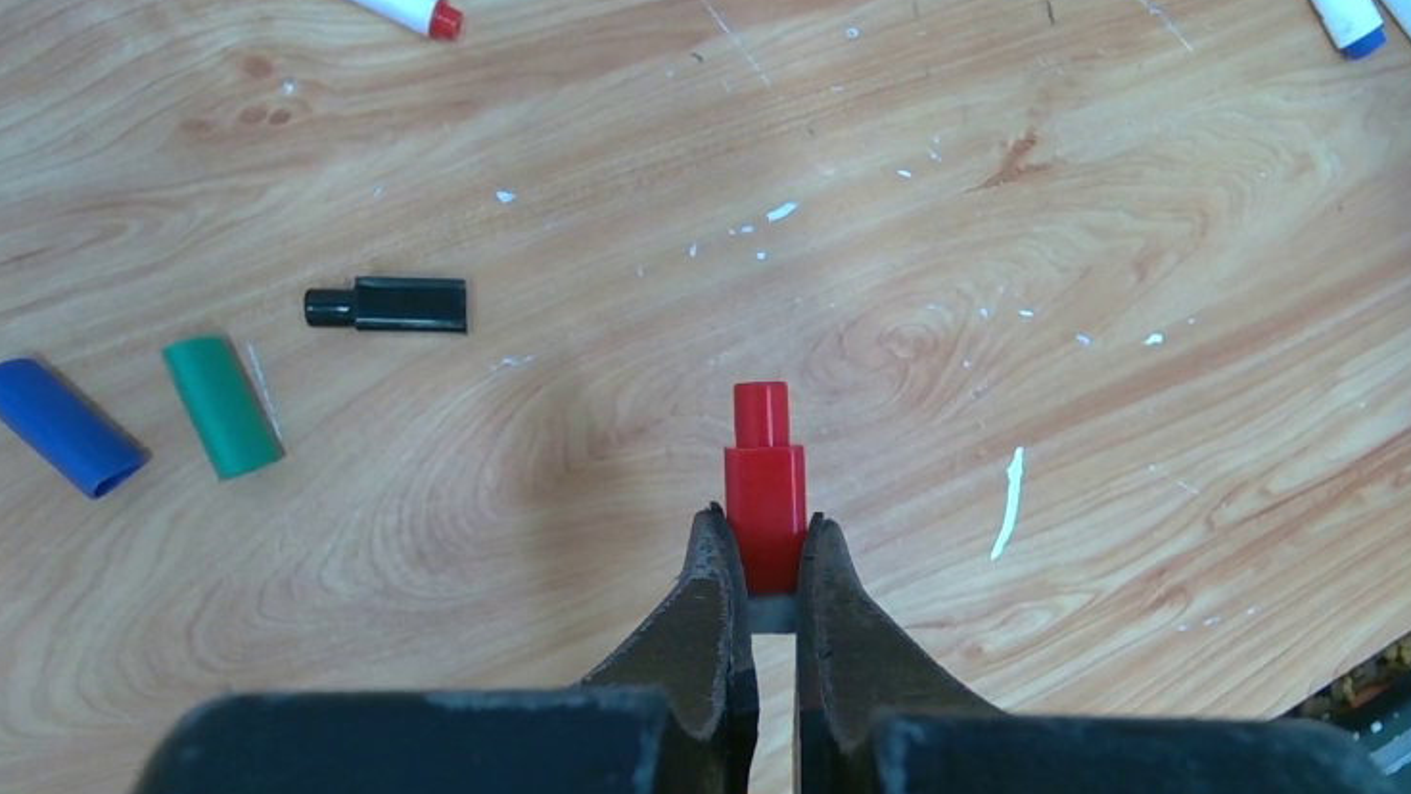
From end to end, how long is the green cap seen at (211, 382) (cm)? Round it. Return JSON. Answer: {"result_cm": 3}
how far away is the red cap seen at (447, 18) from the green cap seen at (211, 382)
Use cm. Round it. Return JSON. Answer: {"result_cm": 10}
